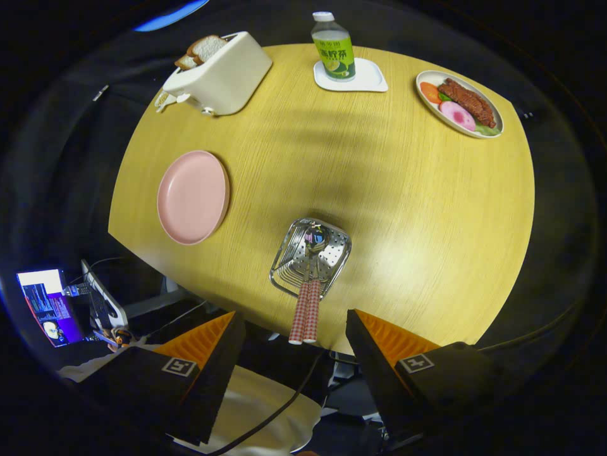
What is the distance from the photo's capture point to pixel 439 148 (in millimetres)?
274

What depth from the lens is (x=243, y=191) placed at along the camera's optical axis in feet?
1.197

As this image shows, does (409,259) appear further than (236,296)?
No

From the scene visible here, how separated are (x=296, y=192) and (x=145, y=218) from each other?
1.407 feet

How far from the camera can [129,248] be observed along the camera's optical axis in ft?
1.548

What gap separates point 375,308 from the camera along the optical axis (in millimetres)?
303

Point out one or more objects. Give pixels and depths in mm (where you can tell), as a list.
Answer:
- pink plate (193,196): 388 mm
- green-labelled bottle (333,47)
- white toaster (219,75)
- spoon (312,304)
- screen (49,306)
- wire cutlery holder (310,258)

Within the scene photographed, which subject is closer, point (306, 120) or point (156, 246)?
point (306, 120)

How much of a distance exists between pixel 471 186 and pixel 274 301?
16.69 inches

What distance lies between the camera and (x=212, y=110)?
331 millimetres

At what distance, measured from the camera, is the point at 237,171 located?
36.8cm

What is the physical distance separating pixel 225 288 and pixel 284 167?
289 mm

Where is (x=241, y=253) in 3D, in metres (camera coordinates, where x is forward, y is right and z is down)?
(0.367, -0.113, 0.054)

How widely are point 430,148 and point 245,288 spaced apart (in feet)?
1.452

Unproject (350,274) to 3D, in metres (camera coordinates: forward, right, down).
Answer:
(0.315, 0.075, 0.084)

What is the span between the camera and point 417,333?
0.281 meters

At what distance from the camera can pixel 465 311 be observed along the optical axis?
25.7cm

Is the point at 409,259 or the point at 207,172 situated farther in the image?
the point at 207,172
